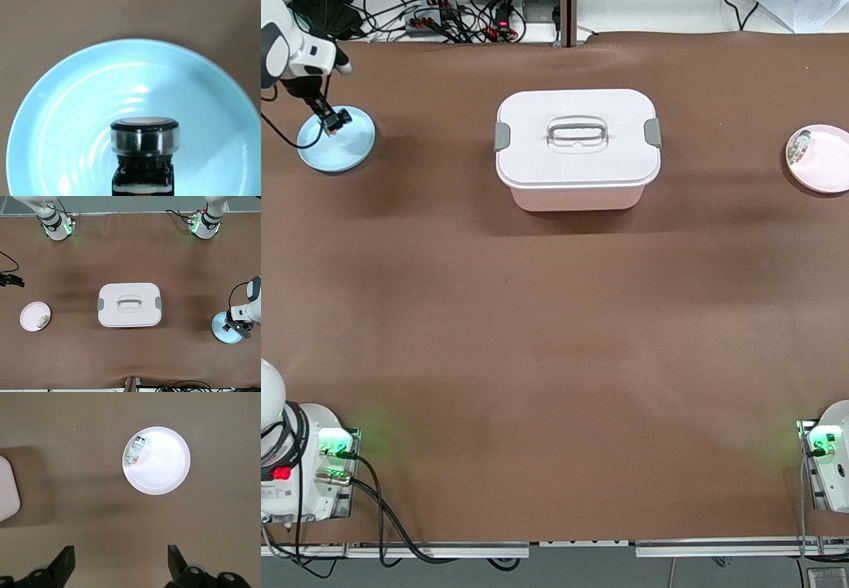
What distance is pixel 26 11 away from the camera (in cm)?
23.6

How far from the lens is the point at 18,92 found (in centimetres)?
24.4

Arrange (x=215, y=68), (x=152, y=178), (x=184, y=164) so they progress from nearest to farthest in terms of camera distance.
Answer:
(x=152, y=178)
(x=215, y=68)
(x=184, y=164)

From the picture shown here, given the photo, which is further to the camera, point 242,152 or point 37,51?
point 37,51

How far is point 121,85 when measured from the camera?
0.224m

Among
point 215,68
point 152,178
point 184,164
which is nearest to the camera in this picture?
point 152,178

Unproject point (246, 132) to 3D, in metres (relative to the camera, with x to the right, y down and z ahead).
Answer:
(0.081, 0.024, 0.209)

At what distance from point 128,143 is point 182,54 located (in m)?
0.090

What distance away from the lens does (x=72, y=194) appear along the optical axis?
0.239m

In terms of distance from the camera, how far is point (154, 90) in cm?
22.1

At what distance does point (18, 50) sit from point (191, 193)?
0.545 ft

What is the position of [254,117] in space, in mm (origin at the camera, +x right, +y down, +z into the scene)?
(84, 13, 203)

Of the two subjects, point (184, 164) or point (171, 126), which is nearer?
point (171, 126)

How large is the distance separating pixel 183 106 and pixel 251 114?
47mm

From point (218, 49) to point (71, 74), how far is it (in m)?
0.105

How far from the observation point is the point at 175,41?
222mm

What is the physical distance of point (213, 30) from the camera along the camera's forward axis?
8.55 inches

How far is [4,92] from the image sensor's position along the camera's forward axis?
246 mm

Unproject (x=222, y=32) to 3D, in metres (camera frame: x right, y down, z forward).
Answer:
(0.065, -0.047, 0.216)

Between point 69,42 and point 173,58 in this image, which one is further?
point 69,42

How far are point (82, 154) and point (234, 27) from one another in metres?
0.143

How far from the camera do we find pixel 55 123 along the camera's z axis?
0.233 metres

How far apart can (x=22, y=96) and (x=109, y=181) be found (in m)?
0.092
